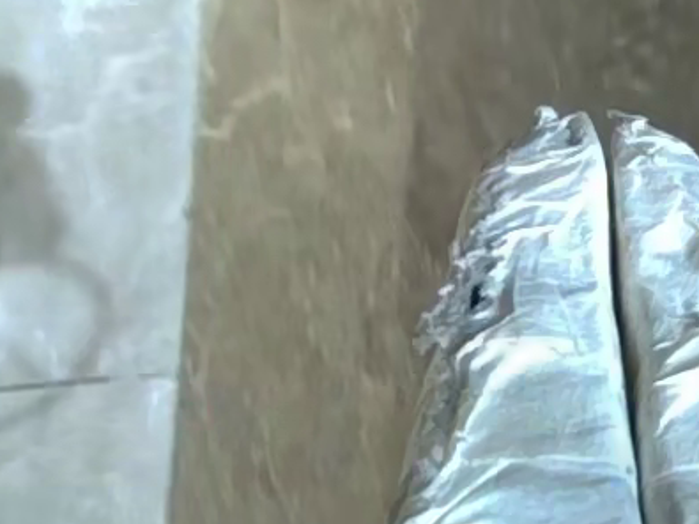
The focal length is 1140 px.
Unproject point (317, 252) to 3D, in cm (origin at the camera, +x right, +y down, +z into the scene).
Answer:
(-1.4, -0.5, 55.9)

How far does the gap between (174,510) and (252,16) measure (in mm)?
314

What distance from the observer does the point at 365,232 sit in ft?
1.697

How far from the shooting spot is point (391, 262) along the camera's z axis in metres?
0.500

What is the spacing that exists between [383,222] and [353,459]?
11.5 cm

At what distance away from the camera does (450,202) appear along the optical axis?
0.461 metres

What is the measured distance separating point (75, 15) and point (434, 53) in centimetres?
25.0

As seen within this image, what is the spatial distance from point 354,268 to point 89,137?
0.201 metres

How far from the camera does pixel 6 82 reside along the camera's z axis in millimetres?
620

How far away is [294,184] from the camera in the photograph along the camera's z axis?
1.894 ft

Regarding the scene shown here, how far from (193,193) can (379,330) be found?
0.212 metres

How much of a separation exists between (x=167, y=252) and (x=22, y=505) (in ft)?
0.547

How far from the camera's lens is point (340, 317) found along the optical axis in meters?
0.542

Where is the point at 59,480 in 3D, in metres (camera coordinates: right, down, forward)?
(-0.166, 0.127, 0.699)

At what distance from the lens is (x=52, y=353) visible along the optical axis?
67.4 centimetres

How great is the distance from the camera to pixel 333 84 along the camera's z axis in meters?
0.535

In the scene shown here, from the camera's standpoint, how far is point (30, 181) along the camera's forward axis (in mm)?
640

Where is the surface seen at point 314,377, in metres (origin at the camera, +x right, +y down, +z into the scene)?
(-0.016, 0.057, 0.570)
